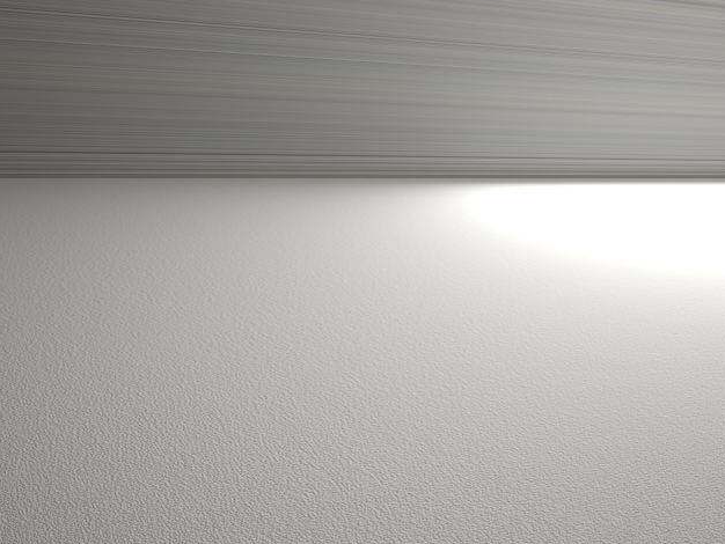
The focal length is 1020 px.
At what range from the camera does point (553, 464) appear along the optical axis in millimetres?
1831

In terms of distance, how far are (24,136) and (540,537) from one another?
103 inches

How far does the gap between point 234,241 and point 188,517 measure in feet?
5.24

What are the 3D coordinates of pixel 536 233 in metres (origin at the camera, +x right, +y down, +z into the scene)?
(0.61, -0.14, 3.57)

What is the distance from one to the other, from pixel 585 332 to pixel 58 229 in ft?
5.04

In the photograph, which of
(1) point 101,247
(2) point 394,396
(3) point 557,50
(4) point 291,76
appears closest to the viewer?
(2) point 394,396

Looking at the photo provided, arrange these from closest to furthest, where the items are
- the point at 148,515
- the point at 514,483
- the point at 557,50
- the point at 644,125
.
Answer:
1. the point at 148,515
2. the point at 514,483
3. the point at 557,50
4. the point at 644,125

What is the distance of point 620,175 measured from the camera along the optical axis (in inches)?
192

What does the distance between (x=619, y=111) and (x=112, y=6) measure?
7.94ft

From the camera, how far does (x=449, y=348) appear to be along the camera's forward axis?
235 centimetres

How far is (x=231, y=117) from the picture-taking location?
3.91 meters

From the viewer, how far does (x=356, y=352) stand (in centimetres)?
227

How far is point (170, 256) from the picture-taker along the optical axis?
2.86m

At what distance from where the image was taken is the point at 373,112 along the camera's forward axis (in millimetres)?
4179

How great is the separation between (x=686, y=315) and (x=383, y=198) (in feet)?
4.67

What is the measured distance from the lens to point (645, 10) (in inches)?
184

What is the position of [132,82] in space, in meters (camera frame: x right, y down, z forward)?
(-0.84, -0.69, 3.70)

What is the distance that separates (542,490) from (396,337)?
722 millimetres

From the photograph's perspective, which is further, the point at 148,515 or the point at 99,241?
the point at 99,241

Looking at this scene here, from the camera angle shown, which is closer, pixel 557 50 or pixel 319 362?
pixel 319 362

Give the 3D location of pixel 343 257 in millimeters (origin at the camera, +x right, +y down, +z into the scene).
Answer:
(-56, -44, 3019)

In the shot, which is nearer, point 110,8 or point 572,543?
point 572,543

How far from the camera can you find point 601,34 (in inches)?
181
